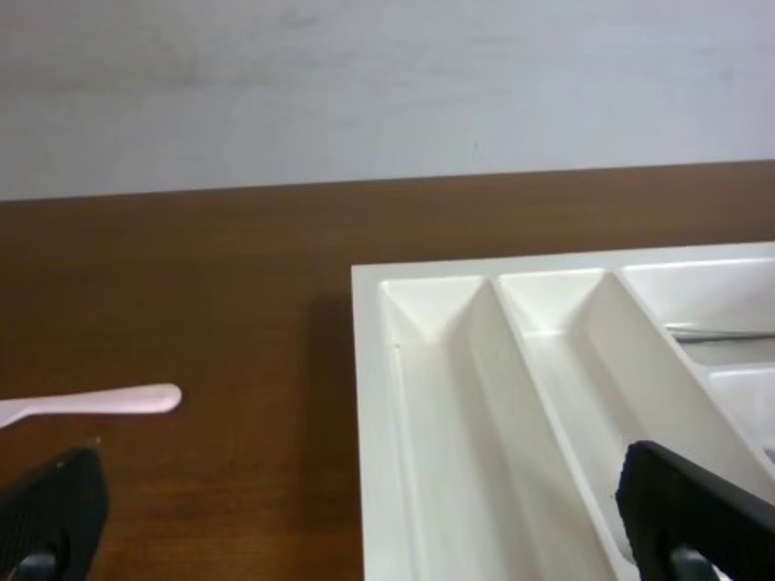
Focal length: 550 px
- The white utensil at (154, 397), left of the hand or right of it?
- For the white utensil at (154, 397), it's left.
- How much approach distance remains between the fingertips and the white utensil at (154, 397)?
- 8.0 inches more.
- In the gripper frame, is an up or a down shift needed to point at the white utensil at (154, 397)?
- You'd move down.
